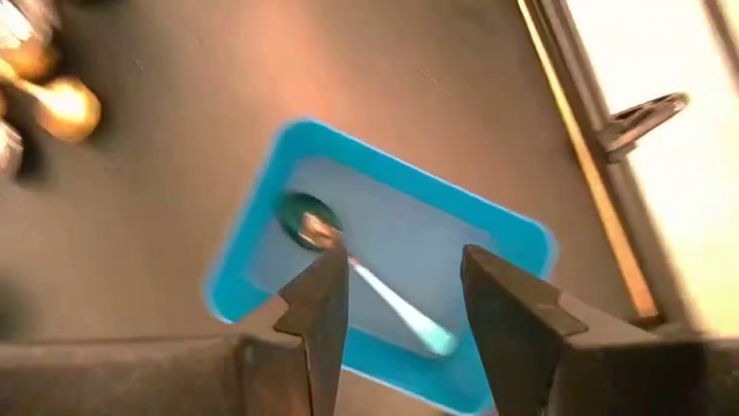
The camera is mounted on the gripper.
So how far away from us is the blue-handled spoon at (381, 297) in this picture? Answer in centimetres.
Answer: around 29.3 centimeters
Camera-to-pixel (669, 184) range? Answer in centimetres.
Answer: around 32.5 centimeters
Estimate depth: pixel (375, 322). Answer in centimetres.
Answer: around 29.2 centimeters
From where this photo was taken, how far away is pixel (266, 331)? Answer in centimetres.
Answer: around 6.1 centimeters
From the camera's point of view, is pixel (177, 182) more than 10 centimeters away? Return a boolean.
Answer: true
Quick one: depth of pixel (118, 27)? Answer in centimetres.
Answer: around 27.7 centimeters
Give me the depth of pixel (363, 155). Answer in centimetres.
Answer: around 26.5 centimeters
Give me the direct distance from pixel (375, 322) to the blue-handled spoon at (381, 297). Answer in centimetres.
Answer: around 2.0 centimeters
